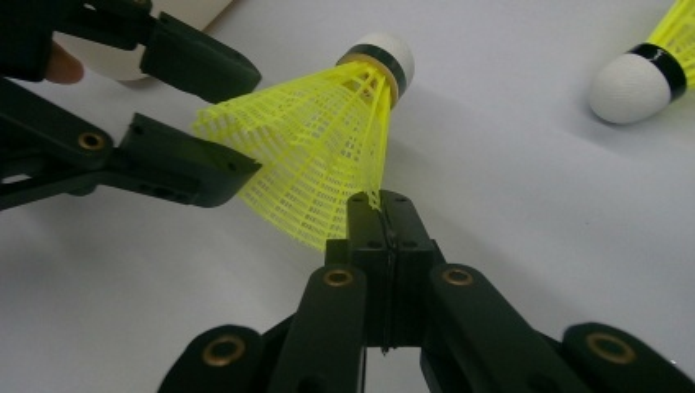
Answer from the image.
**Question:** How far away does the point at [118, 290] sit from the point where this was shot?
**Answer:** 6.4 in.

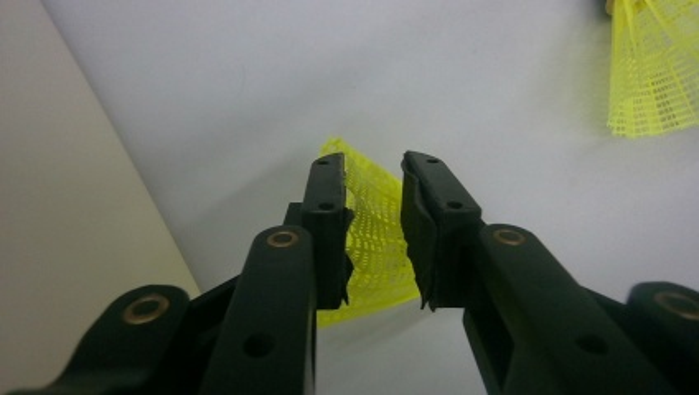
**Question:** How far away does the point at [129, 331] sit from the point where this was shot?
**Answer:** 2.2 in.

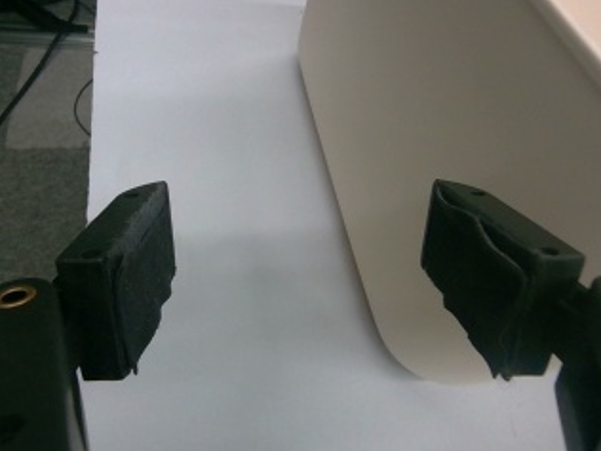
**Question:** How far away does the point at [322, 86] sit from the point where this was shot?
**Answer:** 9.7 in.

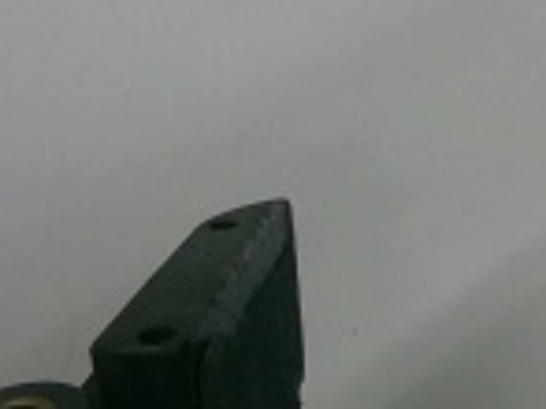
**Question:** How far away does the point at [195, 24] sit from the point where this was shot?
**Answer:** 6.9 in.

